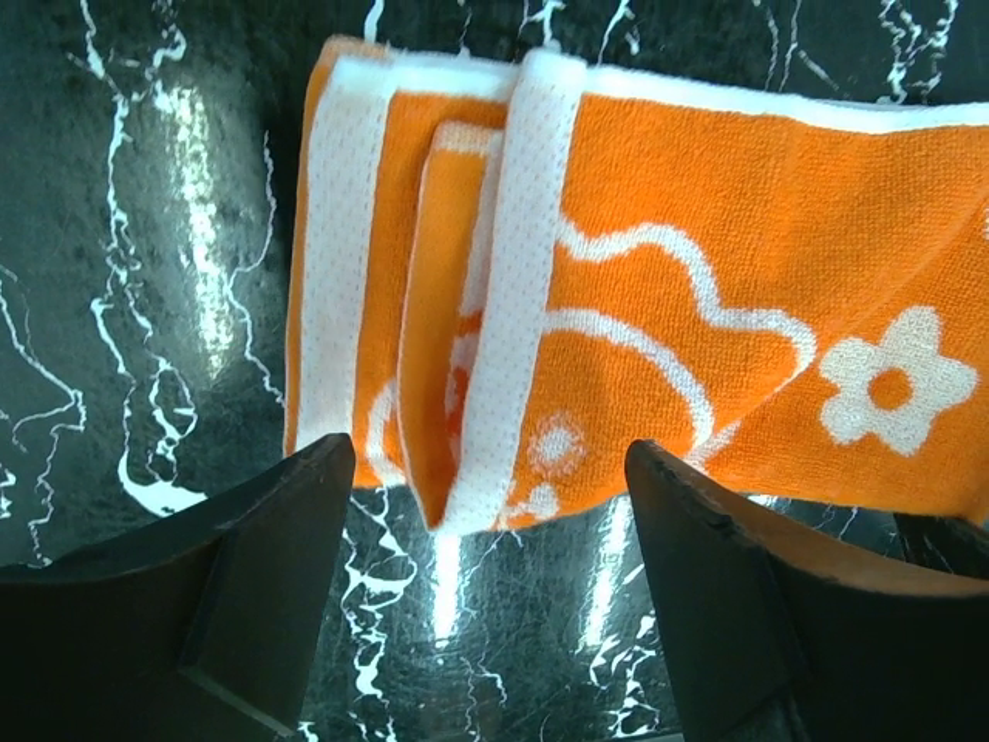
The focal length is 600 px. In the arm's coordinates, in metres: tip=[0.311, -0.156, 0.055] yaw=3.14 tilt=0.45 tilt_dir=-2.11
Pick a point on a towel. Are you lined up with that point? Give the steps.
Towel: at (727, 274)
Where the gripper would land: (479, 431)
Error right in the picture ≈ 0.073 m
Error up in the picture ≈ 0.035 m
Picture right, in the arm's axes = (cos(yaw), sin(yaw)) = (cos(3.14), sin(3.14)) = (-1.000, 0.002)
Picture up, in the arm's axes = (-sin(yaw), cos(yaw)) = (-0.002, -1.000)
Move = error right · picture right + error up · picture up = 0.073 · (-1.000, 0.002) + 0.035 · (-0.002, -1.000) = (-0.073, -0.035) m
Goal = tip + move = (0.311, -0.156) + (-0.073, -0.035) = (0.238, -0.191) m
Length of the move = √((-0.073)² + (-0.035)²) = 0.081 m
Lined up (within 0.02 m)? 0.081 ≥ 0.02, so no
